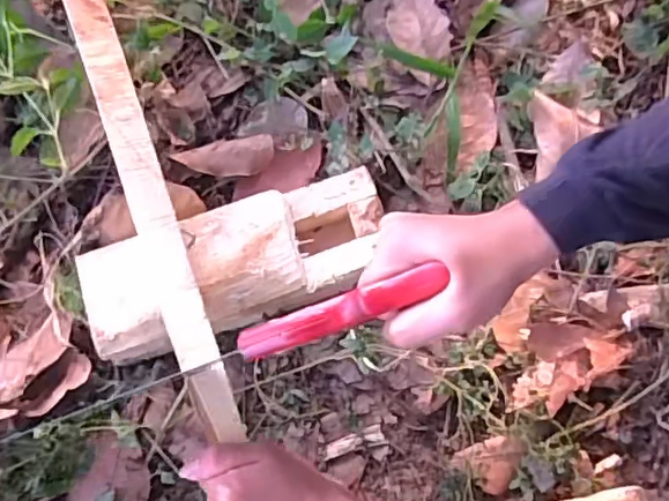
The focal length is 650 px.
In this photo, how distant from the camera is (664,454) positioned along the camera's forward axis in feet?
1.75

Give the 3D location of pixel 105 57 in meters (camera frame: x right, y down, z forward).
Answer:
(-0.187, -0.158, 0.530)

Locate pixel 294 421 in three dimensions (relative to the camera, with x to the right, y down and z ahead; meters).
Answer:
(-0.035, 0.147, 0.554)

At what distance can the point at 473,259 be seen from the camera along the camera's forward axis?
368 millimetres

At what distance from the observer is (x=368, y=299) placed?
38.2 cm

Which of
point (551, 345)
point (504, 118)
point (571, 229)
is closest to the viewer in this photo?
point (571, 229)

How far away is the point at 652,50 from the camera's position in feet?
1.92

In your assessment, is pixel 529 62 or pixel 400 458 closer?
pixel 400 458

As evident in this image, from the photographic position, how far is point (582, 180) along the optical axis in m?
0.36

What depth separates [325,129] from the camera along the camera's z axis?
1.947 ft

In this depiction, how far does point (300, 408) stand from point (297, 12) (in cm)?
39.2

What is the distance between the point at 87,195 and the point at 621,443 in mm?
537

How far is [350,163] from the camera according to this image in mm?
602

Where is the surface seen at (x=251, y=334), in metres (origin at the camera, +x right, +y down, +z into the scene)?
(-0.052, 0.052, 0.404)

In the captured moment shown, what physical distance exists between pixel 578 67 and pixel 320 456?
1.401 ft

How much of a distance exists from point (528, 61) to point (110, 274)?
439 millimetres

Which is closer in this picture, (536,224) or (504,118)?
(536,224)

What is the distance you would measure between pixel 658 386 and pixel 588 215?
0.829 feet

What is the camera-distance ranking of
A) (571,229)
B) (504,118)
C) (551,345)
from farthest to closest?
(504,118), (551,345), (571,229)

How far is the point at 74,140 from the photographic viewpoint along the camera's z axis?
636 mm

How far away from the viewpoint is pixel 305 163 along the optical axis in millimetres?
611

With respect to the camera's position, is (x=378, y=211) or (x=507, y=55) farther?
(x=507, y=55)

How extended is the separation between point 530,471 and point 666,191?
0.870 ft
